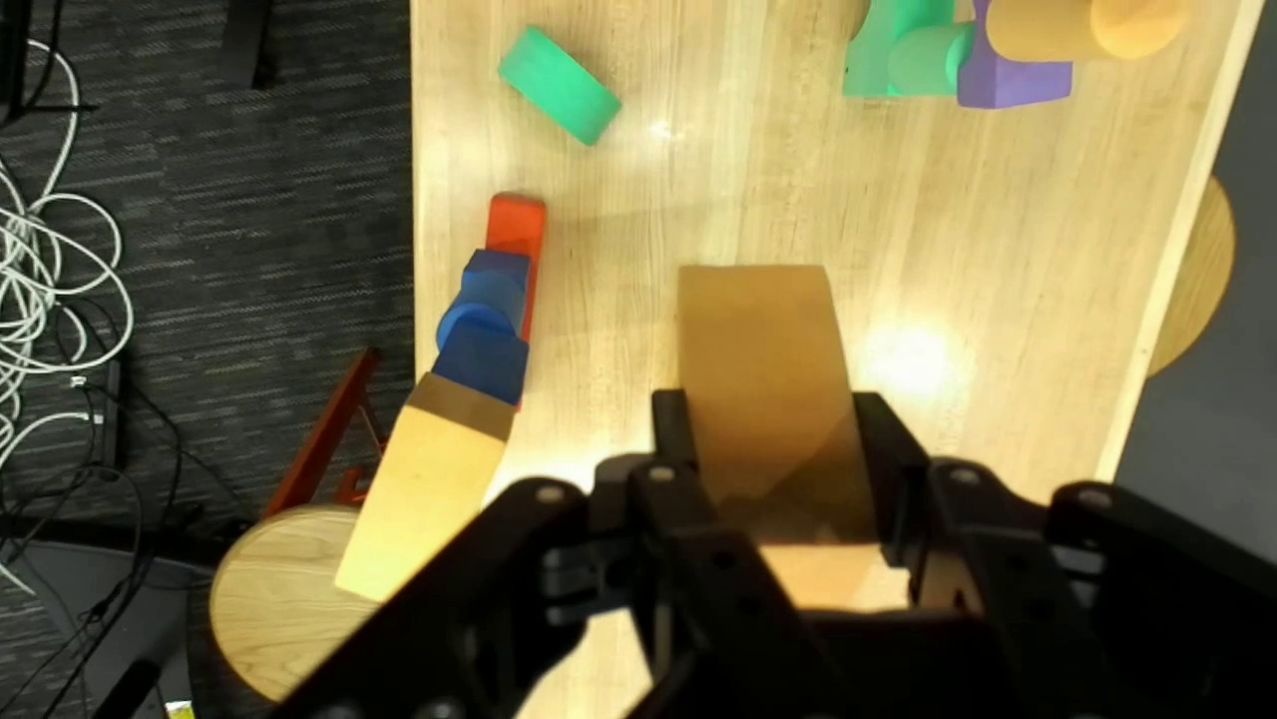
Input: Suppose a radar at the camera lens pinged once. Would the echo off the yellow block at (1044, 31) arrive after the echo off the orange block at (516, 213)?
Output: no
Input: Pushing the yellow block at (1044, 31) from its left side in the image, would it travel toward the edge or the middle of the photo?
Output: the edge
Input: If the orange block at (516, 213) is struck on the side facing toward the yellow block at (1044, 31), which way does it get knocked from the camera's view, right or left?
Output: left
Input: Suppose someone insists the green half-round block at (543, 73) is not closer to the camera than the yellow block at (1044, 31). Are they wrong or right?
Output: right
Input: Were the photo printed and hung upside down on a wall, which of the green half-round block at (543, 73) or the orange block at (516, 213) would be seen nearer the ceiling?
Output: the orange block
